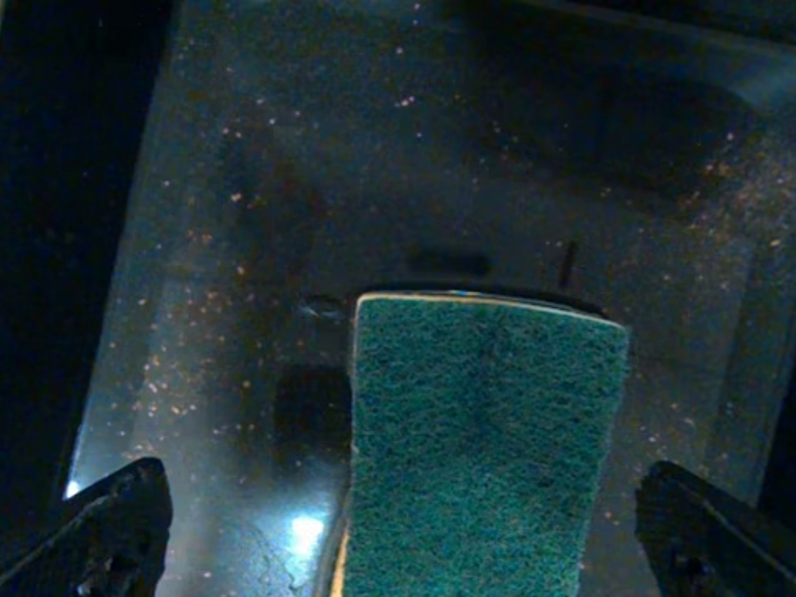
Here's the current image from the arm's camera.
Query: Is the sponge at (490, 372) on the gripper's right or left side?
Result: Right
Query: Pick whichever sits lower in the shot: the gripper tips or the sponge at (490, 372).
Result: The gripper tips
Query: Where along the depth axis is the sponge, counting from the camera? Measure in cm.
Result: 10.5 centimeters
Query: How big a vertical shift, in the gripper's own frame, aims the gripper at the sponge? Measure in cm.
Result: Up: 1.3 centimeters
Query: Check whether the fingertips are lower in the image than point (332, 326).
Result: Yes
